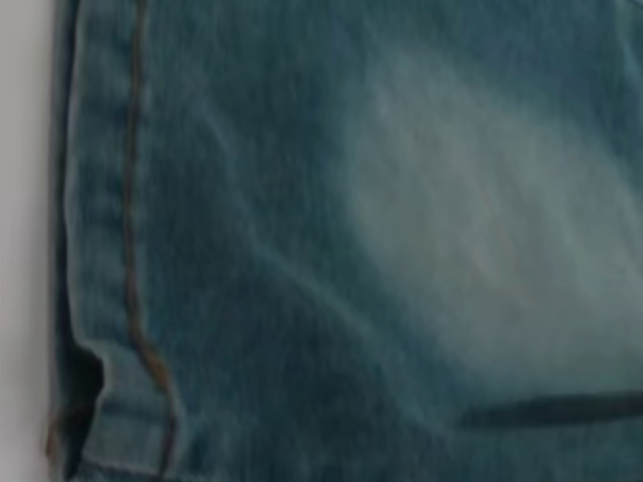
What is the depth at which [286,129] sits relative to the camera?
0.287 metres

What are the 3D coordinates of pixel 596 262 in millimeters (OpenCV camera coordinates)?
(87, 7, 369)

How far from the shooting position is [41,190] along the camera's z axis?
0.238 metres

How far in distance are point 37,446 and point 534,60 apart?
8.70 inches

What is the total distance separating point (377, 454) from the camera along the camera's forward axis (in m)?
0.250

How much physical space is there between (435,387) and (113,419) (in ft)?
0.333

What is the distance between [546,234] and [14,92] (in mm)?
176

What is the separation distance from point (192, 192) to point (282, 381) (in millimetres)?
46

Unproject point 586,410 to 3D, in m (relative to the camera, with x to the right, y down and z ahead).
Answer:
(0.077, 0.050, 0.340)

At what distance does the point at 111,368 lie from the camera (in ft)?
0.725

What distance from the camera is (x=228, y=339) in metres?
0.242

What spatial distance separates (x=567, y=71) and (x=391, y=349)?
0.493ft

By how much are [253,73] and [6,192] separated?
0.077m

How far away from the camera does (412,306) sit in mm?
301

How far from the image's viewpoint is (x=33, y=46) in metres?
0.247

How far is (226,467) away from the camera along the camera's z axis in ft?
0.766

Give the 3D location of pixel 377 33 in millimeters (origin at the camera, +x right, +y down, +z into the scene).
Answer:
(16, -58, 325)

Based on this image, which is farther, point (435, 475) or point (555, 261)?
point (555, 261)

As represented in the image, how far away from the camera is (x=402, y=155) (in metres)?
0.317

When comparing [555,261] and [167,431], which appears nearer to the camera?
[167,431]
